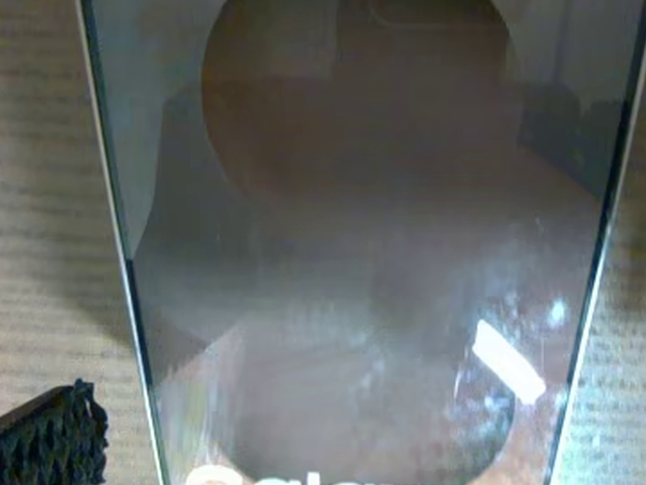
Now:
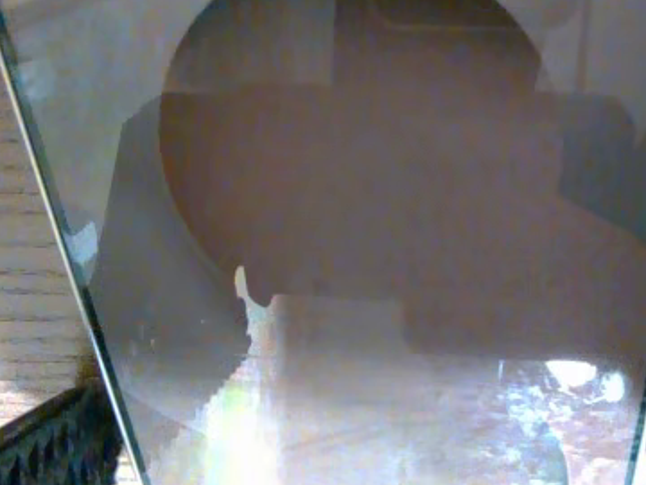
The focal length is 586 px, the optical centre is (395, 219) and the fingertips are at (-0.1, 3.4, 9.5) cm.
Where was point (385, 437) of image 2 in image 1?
[362, 352]
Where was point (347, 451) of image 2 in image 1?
[326, 366]
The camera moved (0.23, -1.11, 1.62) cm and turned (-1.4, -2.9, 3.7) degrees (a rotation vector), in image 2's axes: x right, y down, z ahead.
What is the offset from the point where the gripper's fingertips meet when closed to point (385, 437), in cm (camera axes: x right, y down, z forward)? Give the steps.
Same point in image 1: (362, 352)
Lens distortion: small
Without the rotation = (362, 352) rotated by (1.4, 2.9, -3.7) degrees = (400, 338)
Shift in y = 338 - 437 = -99 px
Pixels from centre = 338 - 219 = 119 px
Depth = (focal length * move down - pixels from centre * move ahead) / shift = (586 * (-1.11) - 119 * 1.62) / (-99) = (-650.46 - 192.78) / (-99) = -843.24 / (-99) = 8.5 cm
Right of the camera = (x - centre x) * depth / focal length = (385 - 395) * 8.5 / 586 = -0.1 cm
Down from the camera = (y - centre y) * depth / focal length = (437 - 219) * 8.5 / 586 = 3.2 cm
Offset = (right, down, depth) - fingertips = (-0.1, 3.2, 8.5) - (-0.1, 3.4, 9.5) = (0.0, -0.2, -1.0) cm
Between the fingers? yes
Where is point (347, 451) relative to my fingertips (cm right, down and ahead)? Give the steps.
Same point in image 1: (326, 366)
Lens distortion: small
Without the rotation = (326, 366) rotated by (1.4, 2.9, -3.7) degrees = (365, 353)
Shift in y = 353 - 451 = -98 px
Pixels from centre = 353 - 219 = 134 px
Depth = (focal length * move down - pixels from centre * move ahead) / shift = (586 * (-1.11) - 134 * 1.62) / (-98) = (-650.46 - 217.08) / (-98) = -867.54 / (-98) = 8.9 cm
Right of the camera = (x - centre x) * depth / focal length = (347 - 395) * 8.9 / 586 = -0.7 cm
Down from the camera = (y - centre y) * depth / focal length = (451 - 219) * 8.9 / 586 = 3.5 cm
Offset = (right, down, depth) - fingertips = (-0.7, 3.5, 8.9) - (-0.1, 3.4, 9.5) = (-0.6, 0.1, -0.6) cm
Between the fingers? yes
